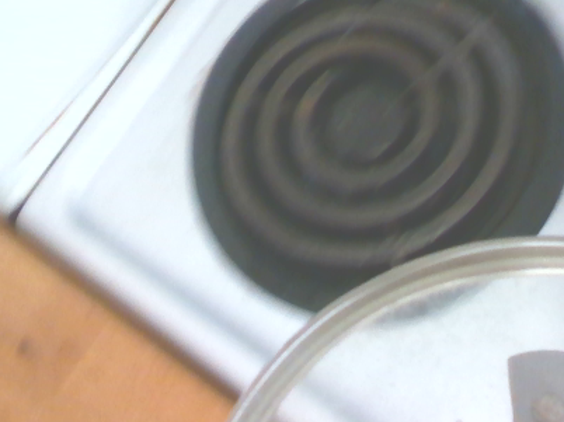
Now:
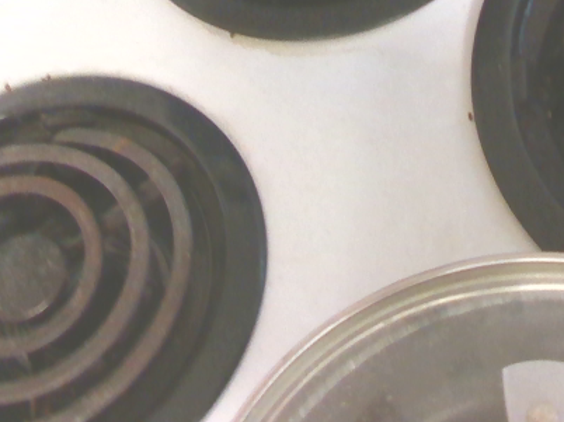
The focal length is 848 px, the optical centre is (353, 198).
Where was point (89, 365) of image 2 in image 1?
[439, 191]
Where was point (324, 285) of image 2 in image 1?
out of view
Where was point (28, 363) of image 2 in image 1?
[382, 192]
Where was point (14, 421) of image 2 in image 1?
[378, 237]
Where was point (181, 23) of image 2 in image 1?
out of view
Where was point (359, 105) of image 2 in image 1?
out of view
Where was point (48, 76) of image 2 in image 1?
out of view
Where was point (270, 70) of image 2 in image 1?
out of view
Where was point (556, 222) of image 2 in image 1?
out of view
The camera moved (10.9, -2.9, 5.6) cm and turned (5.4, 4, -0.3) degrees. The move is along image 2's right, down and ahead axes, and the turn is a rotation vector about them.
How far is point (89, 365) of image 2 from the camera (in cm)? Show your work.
In image 1: (439, 191)
Lens distortion: small
With the camera's turn undone = (439, 191) rotated by (-5.4, -4, 0.3) degrees = (380, 271)
Shift in x = 380 − 89 = 291 px
Pixels from centre = 380 − 353 = 27 px
Depth = (focal length × move right − pixels from centre × move ahead) / shift = (848 × 10.9 − 27 × 5.6) / 291 = (9243.2 − 151.2) / 291 = 9092 / 291 = 31.2 cm
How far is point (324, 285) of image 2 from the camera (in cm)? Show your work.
In image 1: out of view, so can't triangulate
Depth ≈ 32.2 cm
